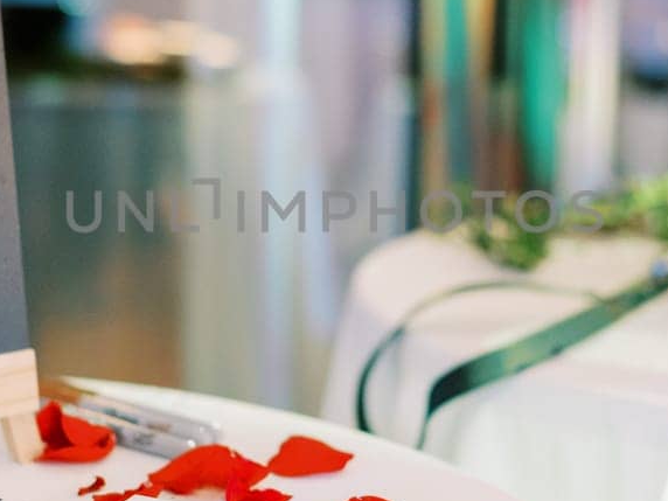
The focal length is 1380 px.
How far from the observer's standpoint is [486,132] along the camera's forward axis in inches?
132

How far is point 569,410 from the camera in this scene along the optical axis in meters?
1.12

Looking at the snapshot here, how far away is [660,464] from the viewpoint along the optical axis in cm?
107

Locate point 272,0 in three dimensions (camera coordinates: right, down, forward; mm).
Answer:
(-198, -807, 4429)

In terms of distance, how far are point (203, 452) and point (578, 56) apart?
2.79m

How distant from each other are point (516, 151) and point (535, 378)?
2.32 m

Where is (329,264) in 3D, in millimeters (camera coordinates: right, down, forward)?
(-11, 38, 3845)

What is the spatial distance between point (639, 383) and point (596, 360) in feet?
0.23

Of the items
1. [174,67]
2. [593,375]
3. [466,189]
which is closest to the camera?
[593,375]

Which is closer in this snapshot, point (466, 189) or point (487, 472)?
point (487, 472)

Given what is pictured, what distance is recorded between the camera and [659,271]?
4.60ft

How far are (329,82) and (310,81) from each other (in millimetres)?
122

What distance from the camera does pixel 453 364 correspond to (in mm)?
1195

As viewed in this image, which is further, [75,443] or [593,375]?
[593,375]

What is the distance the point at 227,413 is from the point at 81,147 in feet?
8.54

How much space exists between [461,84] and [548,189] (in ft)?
1.18

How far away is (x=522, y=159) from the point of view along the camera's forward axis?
3.43m

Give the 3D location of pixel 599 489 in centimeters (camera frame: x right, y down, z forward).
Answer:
(21, 19, 110)

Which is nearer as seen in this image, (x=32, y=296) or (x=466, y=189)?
(x=466, y=189)

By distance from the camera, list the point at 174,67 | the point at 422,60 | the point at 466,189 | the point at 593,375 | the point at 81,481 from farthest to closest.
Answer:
1. the point at 174,67
2. the point at 422,60
3. the point at 466,189
4. the point at 593,375
5. the point at 81,481

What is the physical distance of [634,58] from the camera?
3.57 m

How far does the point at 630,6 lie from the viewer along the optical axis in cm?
351

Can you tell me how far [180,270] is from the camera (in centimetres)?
378
